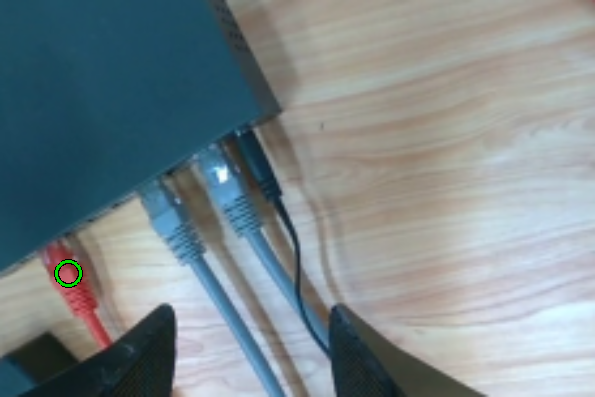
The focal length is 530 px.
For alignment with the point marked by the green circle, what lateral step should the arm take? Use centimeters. Roughly 7.9 centimeters to the left for the point marked by the green circle.
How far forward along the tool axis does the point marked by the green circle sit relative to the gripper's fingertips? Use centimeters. Estimated 5.8 centimeters.
